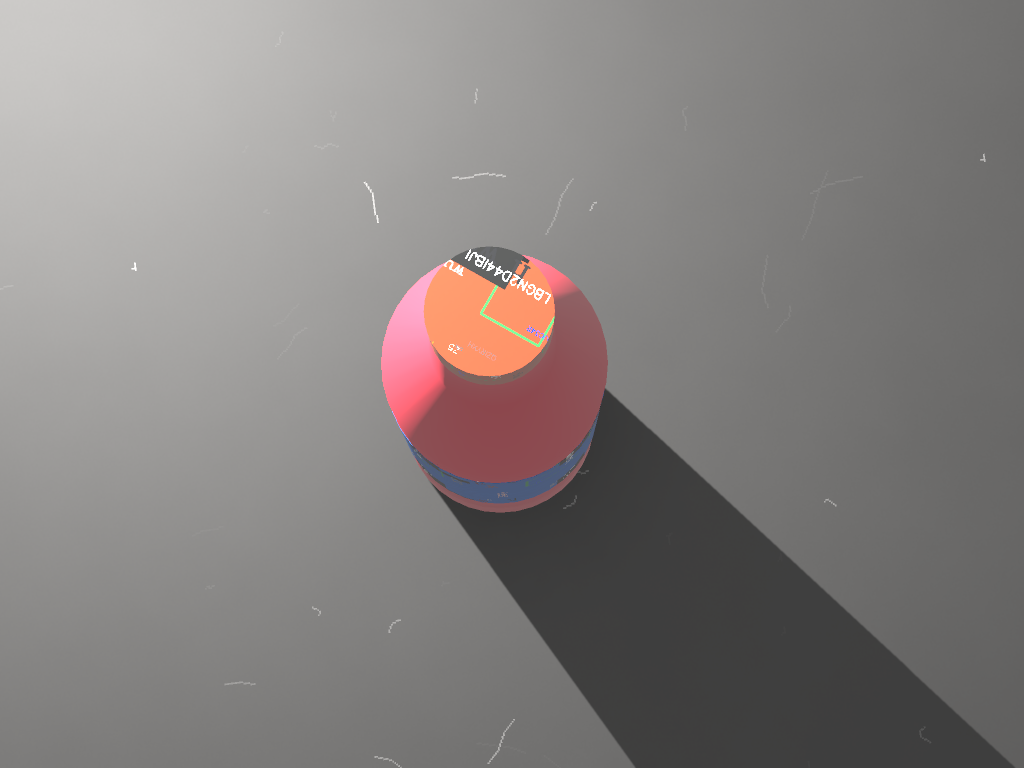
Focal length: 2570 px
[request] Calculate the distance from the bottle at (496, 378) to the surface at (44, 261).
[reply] Somewhere around 0.278m.
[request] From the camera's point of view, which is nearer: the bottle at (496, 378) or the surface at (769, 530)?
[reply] That would be the bottle at (496, 378).
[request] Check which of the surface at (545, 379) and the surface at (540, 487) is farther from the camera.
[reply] the surface at (540, 487)
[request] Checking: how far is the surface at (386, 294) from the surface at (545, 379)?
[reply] Roughly 0.190m.
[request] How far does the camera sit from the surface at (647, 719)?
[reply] Close to 0.805m.
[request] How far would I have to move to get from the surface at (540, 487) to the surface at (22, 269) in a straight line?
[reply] Looks like 0.194m.
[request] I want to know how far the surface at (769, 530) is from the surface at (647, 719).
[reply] Roughly 0.071m in a straight line.
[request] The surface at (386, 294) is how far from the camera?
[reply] About 0.821m.
